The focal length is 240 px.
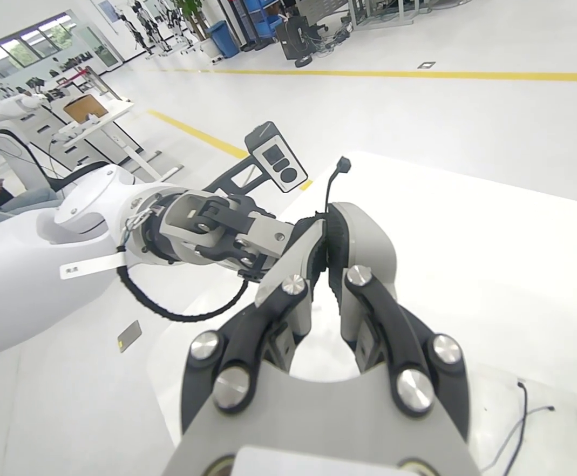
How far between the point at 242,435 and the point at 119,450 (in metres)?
1.739

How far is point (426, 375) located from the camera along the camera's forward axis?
0.060m

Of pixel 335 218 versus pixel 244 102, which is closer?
pixel 335 218

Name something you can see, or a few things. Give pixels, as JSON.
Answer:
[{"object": "black zip tie", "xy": [328, 189]}]

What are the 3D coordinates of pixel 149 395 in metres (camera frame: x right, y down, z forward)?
(-0.674, 0.779, 1.409)

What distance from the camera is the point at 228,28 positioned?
4478 mm

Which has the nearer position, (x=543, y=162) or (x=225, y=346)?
(x=225, y=346)

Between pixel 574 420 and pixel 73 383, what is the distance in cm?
220.0

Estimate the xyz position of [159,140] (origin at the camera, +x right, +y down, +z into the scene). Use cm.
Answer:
(-168.0, -132.2, 341.2)

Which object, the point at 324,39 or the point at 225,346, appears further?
the point at 324,39

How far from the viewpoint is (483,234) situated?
32.5 cm

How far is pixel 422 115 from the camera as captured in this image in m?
1.565

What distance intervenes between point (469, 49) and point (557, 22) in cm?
65.1

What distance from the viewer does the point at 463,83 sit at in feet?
5.121

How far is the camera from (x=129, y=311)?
181.9 centimetres

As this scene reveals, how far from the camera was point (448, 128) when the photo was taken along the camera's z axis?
1.387 meters

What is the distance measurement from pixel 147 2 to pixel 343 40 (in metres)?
4.847

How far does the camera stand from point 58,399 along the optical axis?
1.672 m
